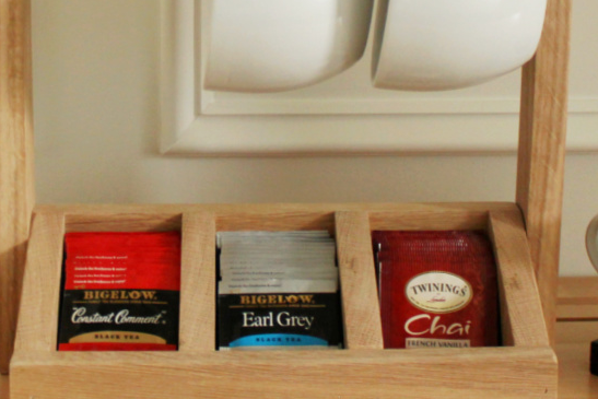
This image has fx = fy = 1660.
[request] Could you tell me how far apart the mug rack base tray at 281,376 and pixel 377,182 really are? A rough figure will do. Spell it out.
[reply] Twenty-four centimetres
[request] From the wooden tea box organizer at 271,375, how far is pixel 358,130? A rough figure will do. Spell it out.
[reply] Twenty-four centimetres
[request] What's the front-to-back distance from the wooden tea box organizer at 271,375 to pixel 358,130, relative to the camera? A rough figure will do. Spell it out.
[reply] Twenty-one centimetres
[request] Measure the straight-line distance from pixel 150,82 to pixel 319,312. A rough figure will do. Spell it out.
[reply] Twenty-three centimetres
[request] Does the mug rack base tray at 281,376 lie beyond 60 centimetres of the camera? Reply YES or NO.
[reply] YES
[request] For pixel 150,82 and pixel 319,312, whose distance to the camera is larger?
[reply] Pixel 150,82
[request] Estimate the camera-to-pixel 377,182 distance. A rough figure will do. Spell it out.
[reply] One hundred seven centimetres
